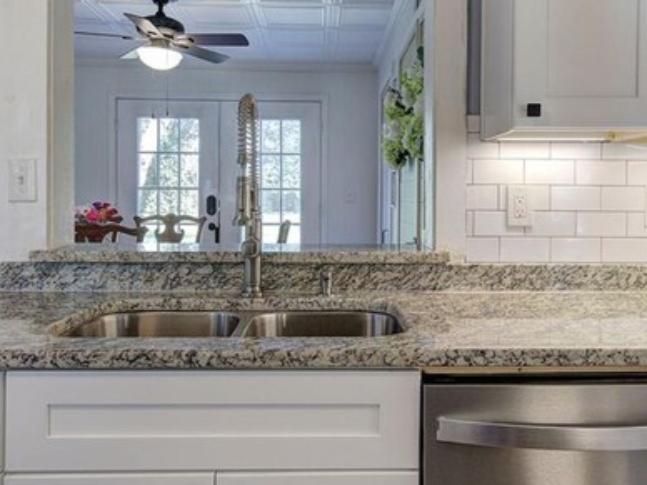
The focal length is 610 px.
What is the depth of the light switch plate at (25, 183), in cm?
163.7
